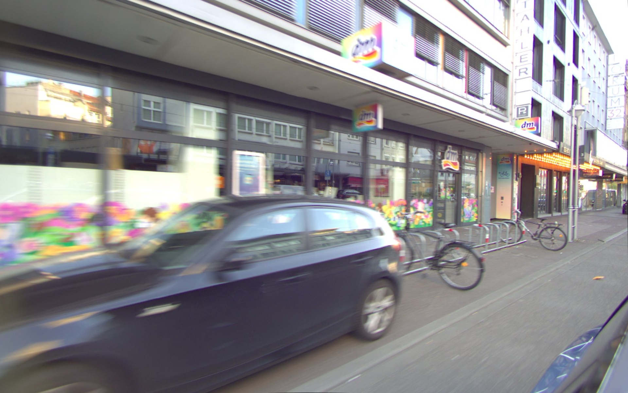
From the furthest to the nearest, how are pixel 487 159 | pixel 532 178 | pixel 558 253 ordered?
1. pixel 532 178
2. pixel 487 159
3. pixel 558 253

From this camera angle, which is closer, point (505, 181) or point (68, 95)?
point (68, 95)

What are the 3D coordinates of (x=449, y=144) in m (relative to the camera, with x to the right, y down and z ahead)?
(5.17, -1.72, 12.05)

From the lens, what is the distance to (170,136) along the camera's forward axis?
225 inches

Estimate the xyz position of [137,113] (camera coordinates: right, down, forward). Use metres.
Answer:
(-3.81, -1.69, 7.20)

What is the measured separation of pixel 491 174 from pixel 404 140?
6826 mm

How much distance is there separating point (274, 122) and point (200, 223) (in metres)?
5.61

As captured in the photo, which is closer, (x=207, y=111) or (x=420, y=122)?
(x=207, y=111)

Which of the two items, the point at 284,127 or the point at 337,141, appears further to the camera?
the point at 337,141

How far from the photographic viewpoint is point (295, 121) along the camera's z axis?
7512mm

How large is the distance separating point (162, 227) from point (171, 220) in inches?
4.7

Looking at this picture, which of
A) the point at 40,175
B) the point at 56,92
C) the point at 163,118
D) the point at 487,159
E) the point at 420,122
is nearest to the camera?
the point at 40,175

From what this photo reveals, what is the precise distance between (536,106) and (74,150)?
81.2ft

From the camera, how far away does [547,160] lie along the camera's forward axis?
65.9ft

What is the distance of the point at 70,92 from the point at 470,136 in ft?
41.4

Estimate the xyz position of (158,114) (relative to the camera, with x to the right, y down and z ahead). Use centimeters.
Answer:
(-343, -169, 733)

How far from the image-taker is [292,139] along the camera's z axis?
10.8m

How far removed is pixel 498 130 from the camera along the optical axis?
37.2 feet

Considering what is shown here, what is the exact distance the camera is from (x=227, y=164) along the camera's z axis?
639cm

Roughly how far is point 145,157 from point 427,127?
32.6 ft

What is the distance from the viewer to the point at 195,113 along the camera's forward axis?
610 centimetres

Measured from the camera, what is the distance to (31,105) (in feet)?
22.0

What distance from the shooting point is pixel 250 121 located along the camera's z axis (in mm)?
8036
